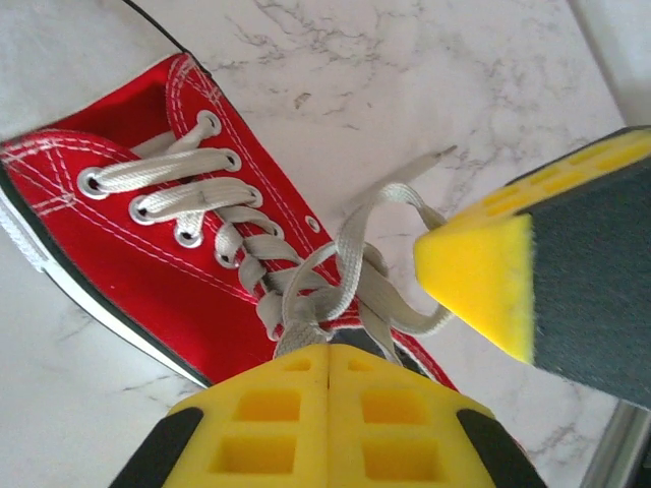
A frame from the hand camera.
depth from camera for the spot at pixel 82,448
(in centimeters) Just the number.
13.6
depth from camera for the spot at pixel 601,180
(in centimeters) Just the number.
7.8
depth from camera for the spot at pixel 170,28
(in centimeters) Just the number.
18.8
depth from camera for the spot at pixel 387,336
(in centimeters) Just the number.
12.7
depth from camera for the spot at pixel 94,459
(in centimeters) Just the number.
13.7
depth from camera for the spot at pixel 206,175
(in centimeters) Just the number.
13.5
